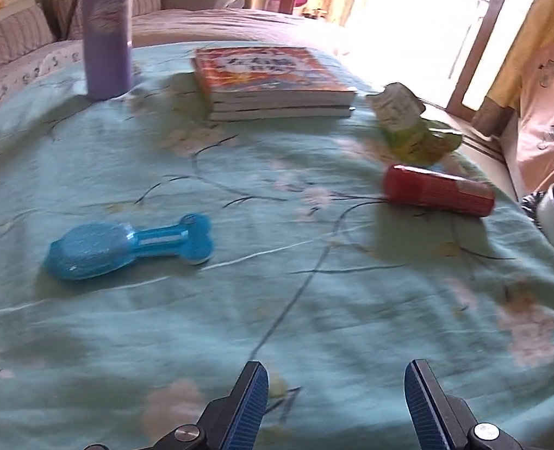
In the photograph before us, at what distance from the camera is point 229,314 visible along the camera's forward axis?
0.16 m

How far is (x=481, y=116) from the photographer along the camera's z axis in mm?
1745

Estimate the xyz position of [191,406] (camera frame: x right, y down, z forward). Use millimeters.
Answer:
(-39, 74, 123)

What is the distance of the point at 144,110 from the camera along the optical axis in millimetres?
326

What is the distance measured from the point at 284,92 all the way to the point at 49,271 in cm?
26.1

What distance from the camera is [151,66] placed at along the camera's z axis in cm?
44.0

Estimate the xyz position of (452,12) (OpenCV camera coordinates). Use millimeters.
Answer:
(1526, -2168, 2444)

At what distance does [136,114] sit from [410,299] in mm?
312

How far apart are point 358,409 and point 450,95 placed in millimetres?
2361

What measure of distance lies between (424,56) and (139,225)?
10.939 feet

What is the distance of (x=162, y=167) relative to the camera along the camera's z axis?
0.832 feet

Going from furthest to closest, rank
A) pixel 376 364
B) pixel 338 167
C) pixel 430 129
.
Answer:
pixel 430 129, pixel 338 167, pixel 376 364

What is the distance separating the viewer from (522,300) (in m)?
0.18

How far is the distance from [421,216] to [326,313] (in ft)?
0.40

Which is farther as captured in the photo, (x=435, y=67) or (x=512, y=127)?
(x=435, y=67)

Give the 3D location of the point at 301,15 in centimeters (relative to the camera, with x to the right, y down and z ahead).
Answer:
(13.6, -210.6, 286.3)

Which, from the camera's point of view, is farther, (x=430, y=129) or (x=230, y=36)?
(x=230, y=36)

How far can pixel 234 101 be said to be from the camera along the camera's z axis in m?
0.31

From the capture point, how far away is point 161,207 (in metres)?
0.22

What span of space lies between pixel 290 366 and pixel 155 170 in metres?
0.18

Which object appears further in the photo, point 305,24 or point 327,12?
point 327,12

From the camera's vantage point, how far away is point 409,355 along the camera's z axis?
15.1cm

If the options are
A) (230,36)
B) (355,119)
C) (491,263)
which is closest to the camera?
(491,263)
